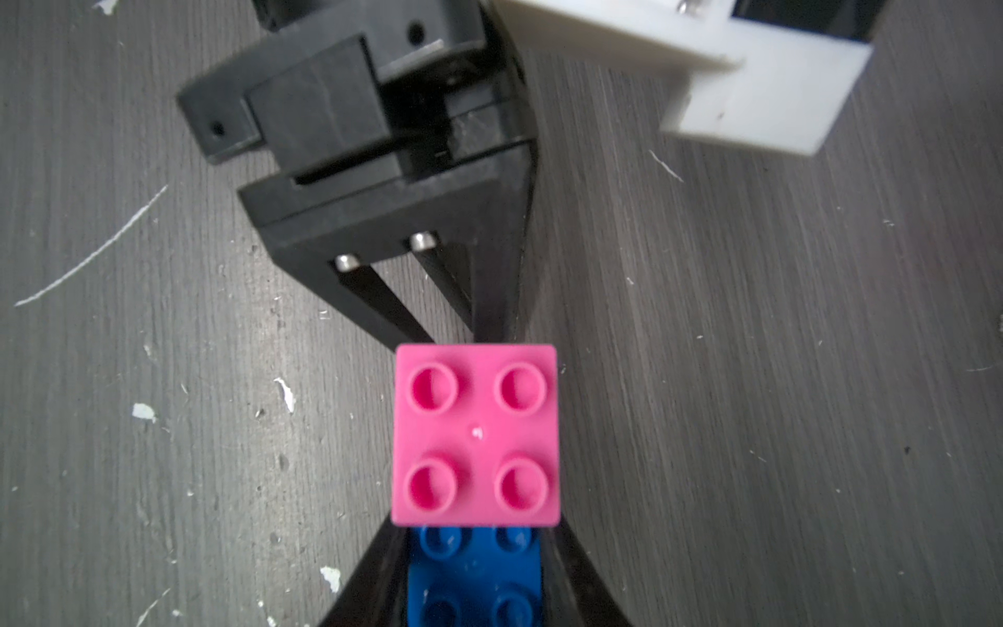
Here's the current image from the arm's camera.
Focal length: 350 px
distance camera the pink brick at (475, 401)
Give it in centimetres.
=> The camera is 7 cm from the pink brick at (475, 401).
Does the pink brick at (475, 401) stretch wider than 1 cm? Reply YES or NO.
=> YES
